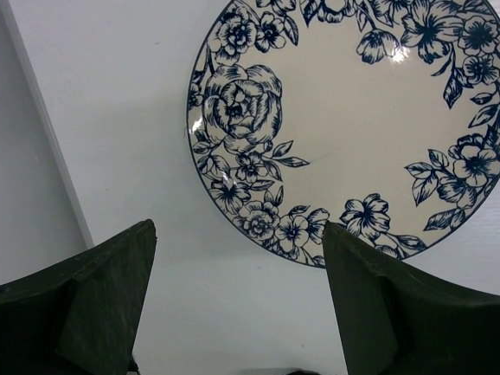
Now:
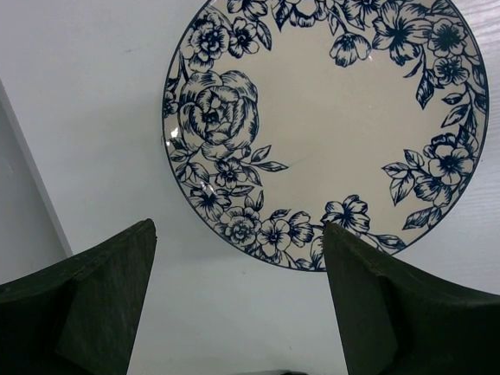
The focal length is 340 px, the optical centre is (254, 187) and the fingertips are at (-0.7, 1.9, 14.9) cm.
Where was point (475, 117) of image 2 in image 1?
out of view
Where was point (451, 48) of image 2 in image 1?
[482, 46]
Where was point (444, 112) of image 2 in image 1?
[472, 112]
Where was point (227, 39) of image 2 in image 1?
[254, 33]
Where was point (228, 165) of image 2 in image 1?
[249, 159]
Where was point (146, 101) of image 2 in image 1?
[172, 95]
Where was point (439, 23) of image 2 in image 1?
[471, 21]
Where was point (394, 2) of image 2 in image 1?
out of view
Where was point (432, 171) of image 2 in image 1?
[456, 172]
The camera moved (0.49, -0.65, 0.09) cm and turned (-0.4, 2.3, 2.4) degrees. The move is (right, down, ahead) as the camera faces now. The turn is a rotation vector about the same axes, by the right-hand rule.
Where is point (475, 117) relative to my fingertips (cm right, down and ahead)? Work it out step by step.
Same point in image 1: out of view, so can't triangulate
Estimated depth ≈ 21.2 cm
Right of the camera ≈ 14.0 cm
Down from the camera ≈ -4.4 cm
From the fingertips = (right, down, depth) - fingertips = (14.0, -4.4, 21.2) - (-0.7, 1.9, 14.9) = (14.7, -6.3, 6.3) cm
If I closed now, would that point be between the fingertips? no
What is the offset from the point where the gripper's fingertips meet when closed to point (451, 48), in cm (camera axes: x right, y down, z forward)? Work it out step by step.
Same point in image 1: (482, 46)
Lens distortion: small
Without the rotation = (482, 46) rotated by (0.4, -2.3, -2.4) degrees = (457, 38)
Disparity in y = 38 - 48 = -10 px
Pixels from centre = 38 - 187 = -149 px
Depth = (focal length * move down - pixels from centre * move ahead) / disparity = (340 * (-0.65) - (-149) * 0.09) / (-10) = (-221 - (-13.41)) / (-10) = -207.59 / (-10) = 20.8 cm
Right of the camera ≈ 12.2 cm
Down from the camera ≈ -8.6 cm
From the fingertips = (right, down, depth) - fingertips = (12.2, -8.6, 20.8) - (-0.7, 1.9, 14.9) = (12.9, -10.5, 5.9) cm
If I closed now, would that point be between the fingertips? no
